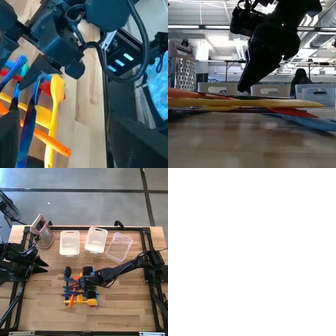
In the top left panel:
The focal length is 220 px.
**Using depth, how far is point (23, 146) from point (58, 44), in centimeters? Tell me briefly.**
Taking depth into account, point (23, 146) and point (58, 44) are 17.7cm apart.

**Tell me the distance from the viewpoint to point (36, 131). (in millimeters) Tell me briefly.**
In this image, the depth of point (36, 131) is roughly 377mm.

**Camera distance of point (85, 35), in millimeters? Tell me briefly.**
Point (85, 35) has a depth from the camera of 734mm.

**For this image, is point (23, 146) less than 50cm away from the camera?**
Yes

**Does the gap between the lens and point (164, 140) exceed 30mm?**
Yes

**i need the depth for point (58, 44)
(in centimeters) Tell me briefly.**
Point (58, 44) lies at roughly 29.2cm from the camera.

